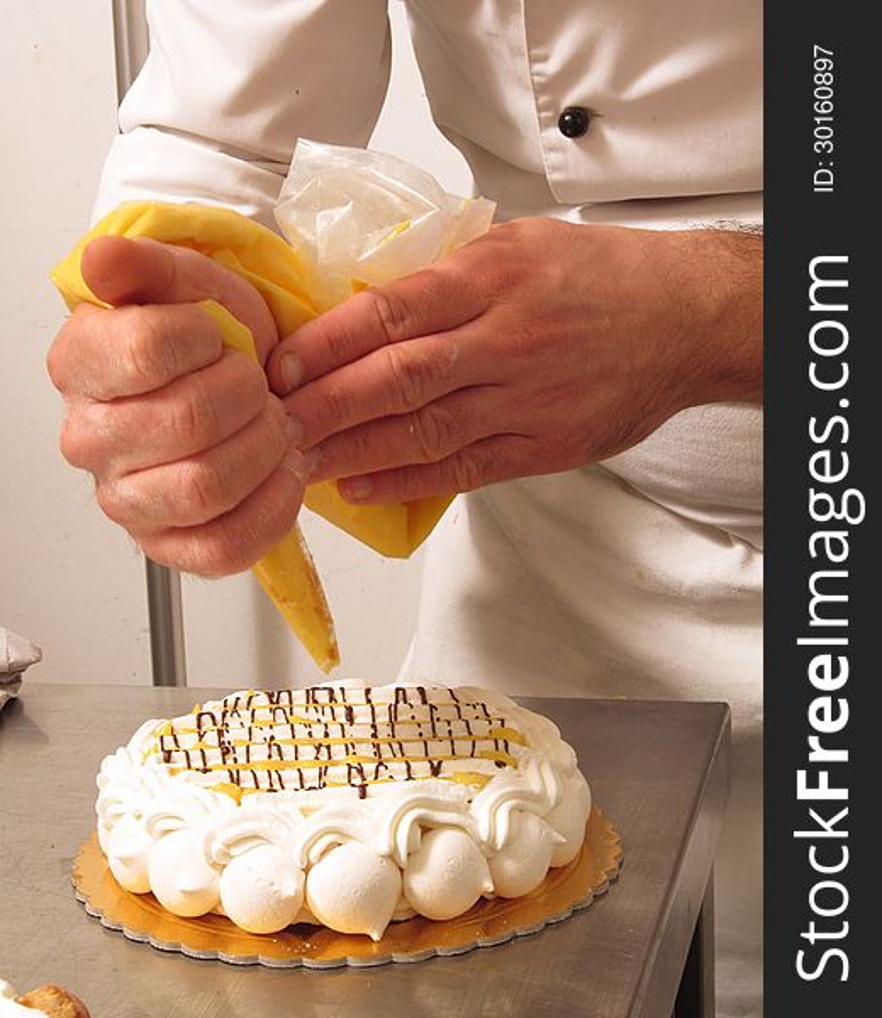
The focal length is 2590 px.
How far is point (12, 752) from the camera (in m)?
1.32
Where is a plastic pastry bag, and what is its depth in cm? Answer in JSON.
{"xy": [370, 251], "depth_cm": 116.5}
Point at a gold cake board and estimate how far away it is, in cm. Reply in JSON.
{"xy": [348, 945], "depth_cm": 109.6}
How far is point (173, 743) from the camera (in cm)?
119.4
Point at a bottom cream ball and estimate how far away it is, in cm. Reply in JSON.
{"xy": [355, 889], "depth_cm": 108.9}
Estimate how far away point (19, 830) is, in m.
1.21
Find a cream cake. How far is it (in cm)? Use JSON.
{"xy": [341, 805], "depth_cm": 112.3}
